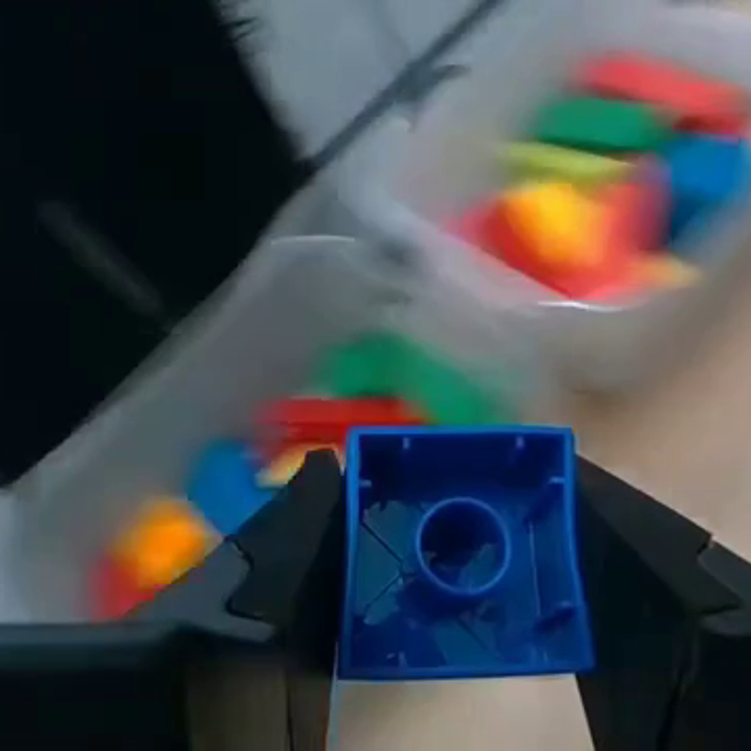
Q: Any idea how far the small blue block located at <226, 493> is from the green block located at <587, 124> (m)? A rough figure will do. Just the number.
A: 0.25
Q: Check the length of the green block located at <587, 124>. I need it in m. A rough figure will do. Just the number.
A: 0.07
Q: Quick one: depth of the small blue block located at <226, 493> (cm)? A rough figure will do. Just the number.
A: 31
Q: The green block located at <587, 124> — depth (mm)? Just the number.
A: 338
